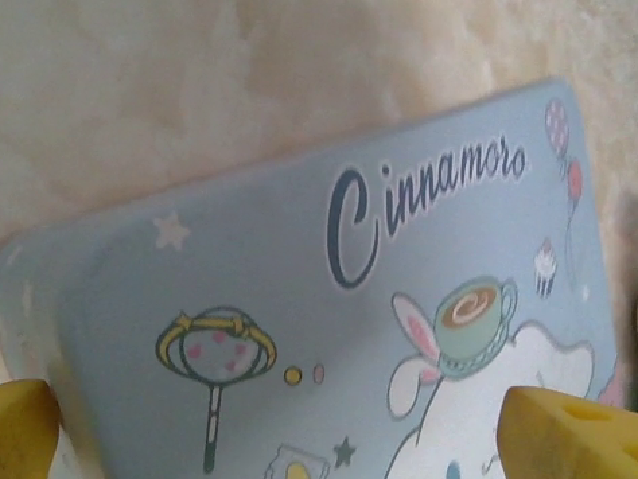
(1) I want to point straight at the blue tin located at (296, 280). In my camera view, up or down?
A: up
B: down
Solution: A
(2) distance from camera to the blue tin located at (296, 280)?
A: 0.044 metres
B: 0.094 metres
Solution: B
